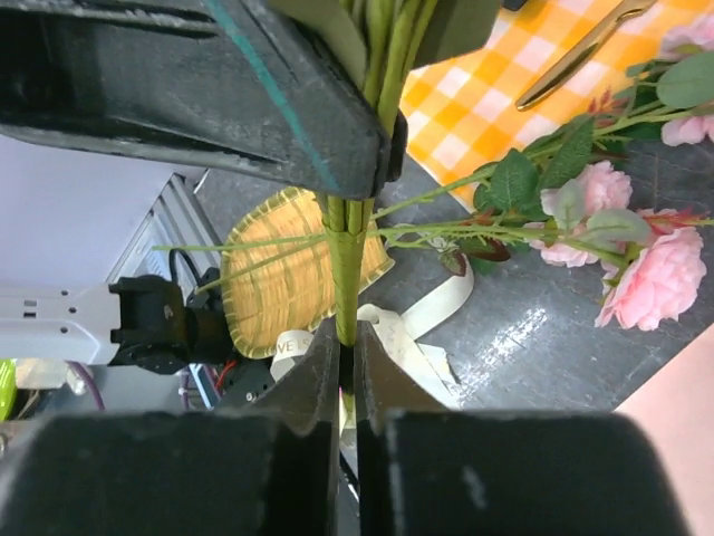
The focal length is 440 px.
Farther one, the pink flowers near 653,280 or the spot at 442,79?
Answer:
The spot at 442,79.
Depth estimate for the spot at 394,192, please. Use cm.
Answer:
Roughly 42.7cm.
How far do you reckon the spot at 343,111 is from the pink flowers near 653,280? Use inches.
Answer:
Roughly 9.3in.
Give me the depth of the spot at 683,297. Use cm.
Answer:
Roughly 23.6cm.
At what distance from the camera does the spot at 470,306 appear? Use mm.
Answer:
Roughly 359mm.
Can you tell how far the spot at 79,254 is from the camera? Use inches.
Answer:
Roughly 27.5in.
